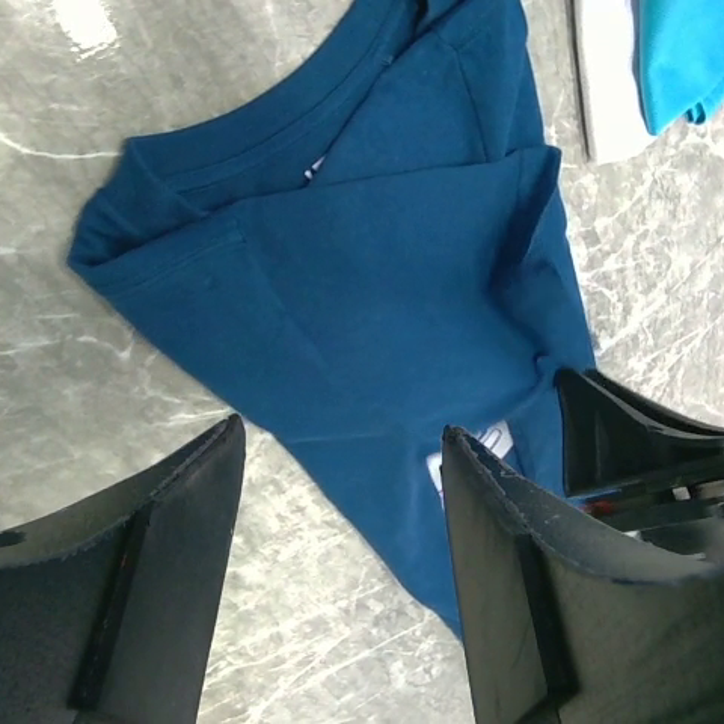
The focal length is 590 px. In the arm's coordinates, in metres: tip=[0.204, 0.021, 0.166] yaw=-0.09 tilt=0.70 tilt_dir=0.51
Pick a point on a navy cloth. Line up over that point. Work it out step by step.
Navy cloth: at (373, 300)
Going straight down, the gripper lands at: (166, 274)
Gap right in the picture ≈ 0.110 m
Gap up in the picture ≈ -0.038 m
Picture right, in the arm's axes = (cos(yaw), sin(yaw)) = (cos(-0.09), sin(-0.09)) = (0.996, -0.090)
Picture up, in the arm's axes = (-sin(yaw), cos(yaw)) = (0.090, 0.996)
Move = gap right × picture right + gap up × picture up = 0.110 × (0.996, -0.090) + (-0.038) × (0.090, 0.996) = (0.106, -0.048) m
Goal = tip + move = (0.204, 0.021) + (0.106, -0.048) = (0.310, -0.027) m
Length of the move = √(0.106² + (-0.048)²) = 0.116 m
Already lined up (within 0.02 m)? 0.116 ≥ 0.02, so no
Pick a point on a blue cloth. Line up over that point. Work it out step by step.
Blue cloth: at (702, 46)
Going straight down, the gripper lands at: (166, 274)
Gap right in the picture ≈ 0.330 m
Gap up in the picture ≈ 0.087 m
Picture right, in the arm's axes = (cos(yaw), sin(yaw)) = (cos(-0.09), sin(-0.09)) = (0.996, -0.090)
Picture up, in the arm's axes = (-sin(yaw), cos(yaw)) = (0.090, 0.996)
Move = gap right × picture right + gap up × picture up = 0.330 × (0.996, -0.090) + 0.087 × (0.090, 0.996) = (0.337, 0.057) m
Goal = tip + move = (0.204, 0.021) + (0.337, 0.057) = (0.541, 0.078) m
Length of the move = √(0.337² + 0.057²) = 0.342 m
Already lined up (within 0.02 m)? 0.342 ≥ 0.02, so no
